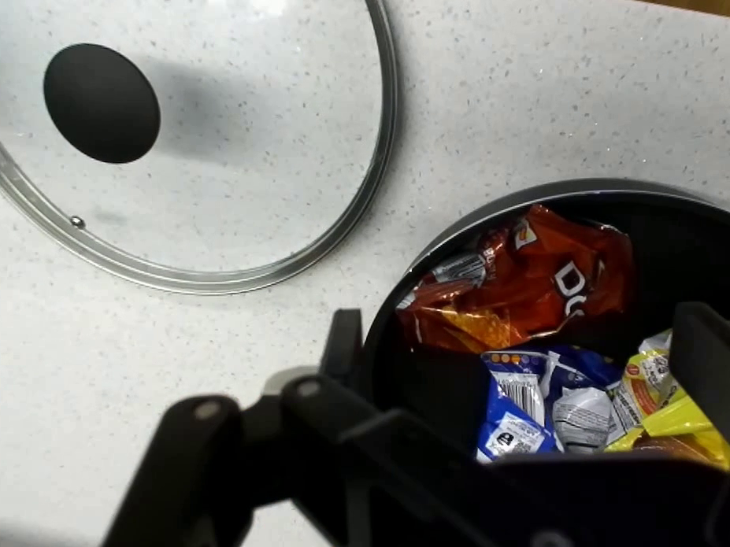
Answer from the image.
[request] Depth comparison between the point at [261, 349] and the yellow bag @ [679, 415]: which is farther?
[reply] It's the point at [261, 349].
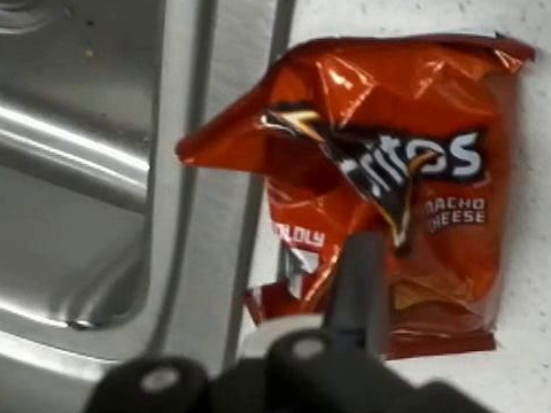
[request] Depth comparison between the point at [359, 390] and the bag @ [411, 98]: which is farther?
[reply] It's the bag @ [411, 98].
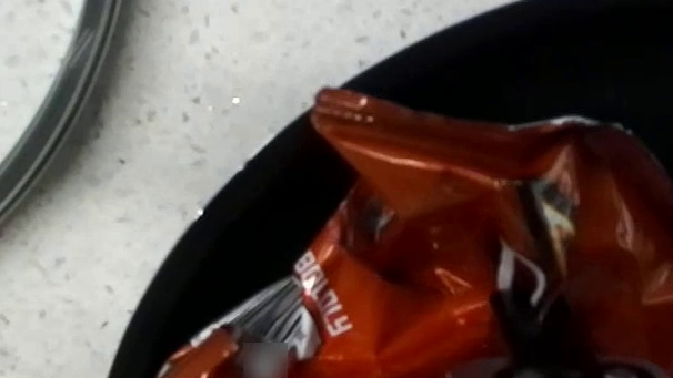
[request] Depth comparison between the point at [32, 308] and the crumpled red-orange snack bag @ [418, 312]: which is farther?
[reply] It's the point at [32, 308].
